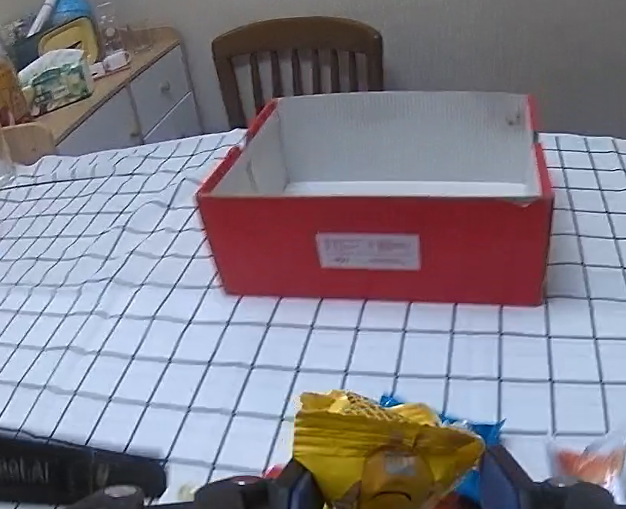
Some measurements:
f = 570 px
Query: Point to a crinkly yellow foil packet, then give the depth in cm.
Result: column 386, row 476, 12.2 cm
Query: Using depth, how far is pixel column 203, row 15 from pixel column 327, row 288 (cm)?
Result: It's about 108.0 cm.
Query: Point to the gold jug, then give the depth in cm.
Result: This image doesn't seem to have a gold jug in it.
